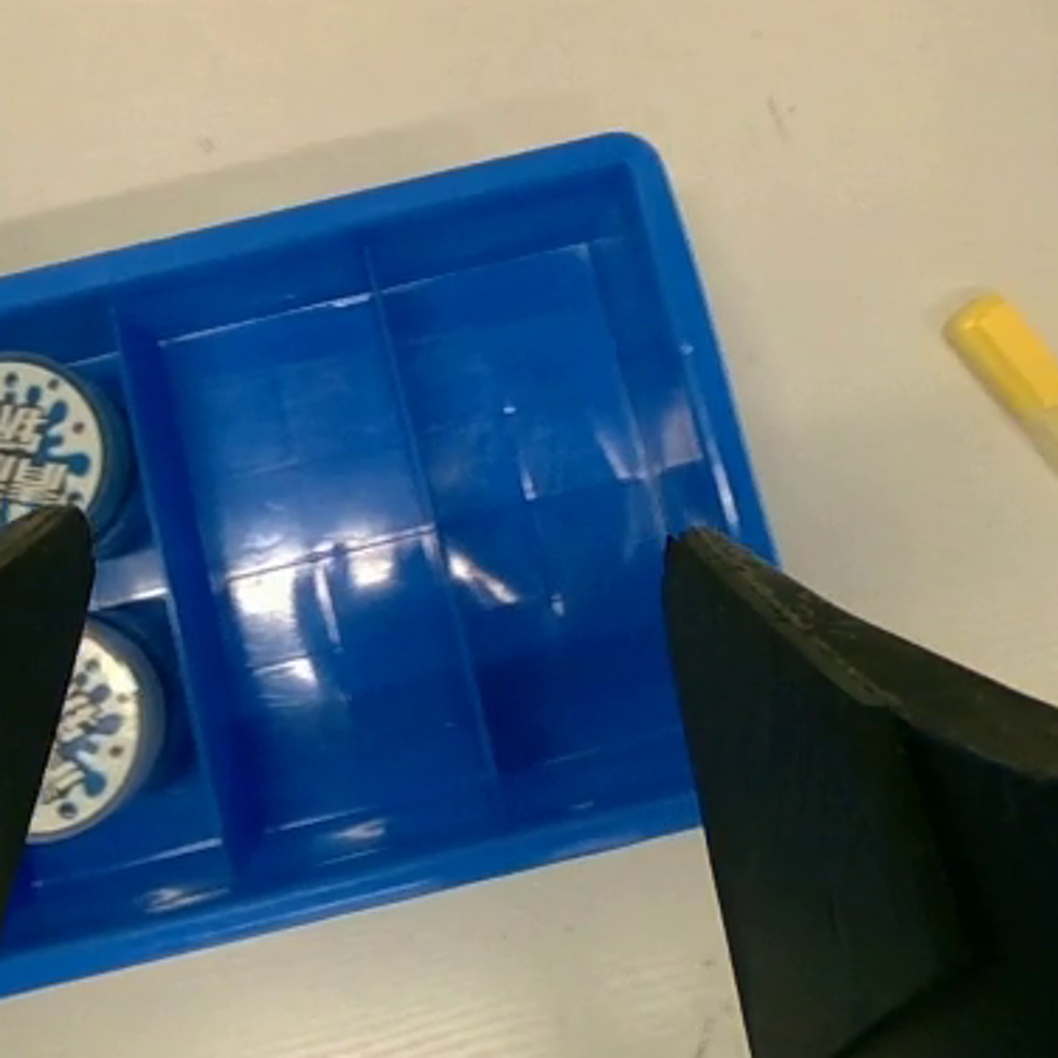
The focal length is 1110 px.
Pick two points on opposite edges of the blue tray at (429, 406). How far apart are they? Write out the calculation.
True size ≈ 19.5 cm
Edge pixels: (76, 263), (235, 934)
Size in pixels = √((235 - 76)² + (934 - 263)²) = 690 px
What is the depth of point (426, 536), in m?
0.394
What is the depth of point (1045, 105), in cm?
41.5
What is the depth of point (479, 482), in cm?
39.6
